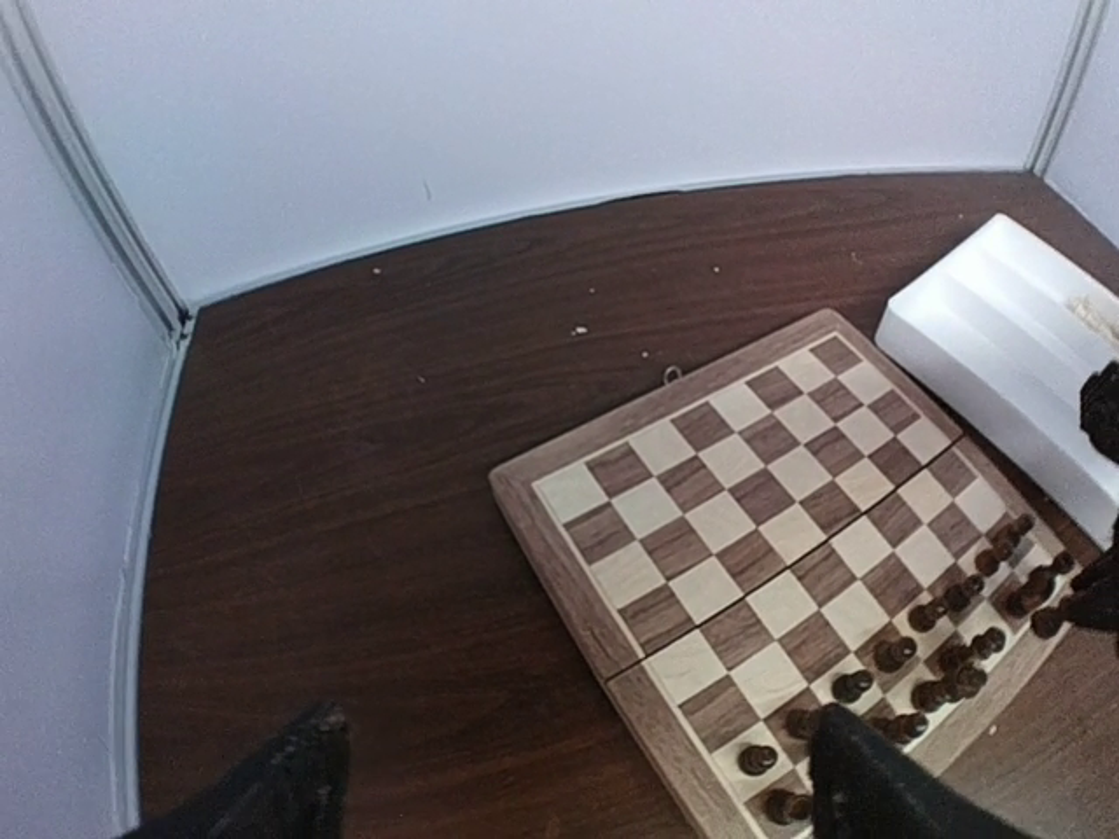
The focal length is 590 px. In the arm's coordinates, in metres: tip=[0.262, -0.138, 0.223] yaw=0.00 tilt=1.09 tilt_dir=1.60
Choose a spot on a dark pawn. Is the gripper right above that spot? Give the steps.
Dark pawn: pixel (759, 759)
Going straight down, the gripper lands at: (599, 798)
Error right in the image ≈ 0.073 m
Error up in the image ≈ 0.011 m
Image right, in the arm's axes = (cos(yaw), sin(yaw)) = (cos(0.00), sin(0.00)) = (1.000, 0.000)
Image up, in the arm's axes = (-sin(yaw), cos(yaw)) = (0.000, 1.000)
Move = error right · image right + error up · image up = 0.073 · (1.000, 0.000) + 0.011 · (0.000, 1.000) = (0.073, 0.011) m
Target = tip + move = (0.262, -0.138) + (0.073, 0.011) = (0.335, -0.127) m
Length of the move = √(0.073² + 0.011²) = 0.074 m
Lined up (within 0.02 m)? 0.074 ≥ 0.02, so no
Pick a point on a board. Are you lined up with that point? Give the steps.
Board: pixel (747, 525)
Going straight down, the gripper lands at: (599, 798)
Error right in the image ≈ 0.085 m
Error up in the image ≈ 0.142 m
Image right, in the arm's axes = (cos(yaw), sin(yaw)) = (cos(0.00), sin(0.00)) = (1.000, 0.000)
Image up, in the arm's axes = (-sin(yaw), cos(yaw)) = (0.000, 1.000)
Move = error right · image right + error up · image up = 0.085 · (1.000, 0.000) + 0.142 · (0.000, 1.000) = (0.085, 0.142) m
Target = tip + move = (0.262, -0.138) + (0.085, 0.142) = (0.347, 0.004) m
Length of the move = √(0.085² + 0.142²) = 0.165 m
Lined up (within 0.02 m)? 0.165 ≥ 0.02, so no
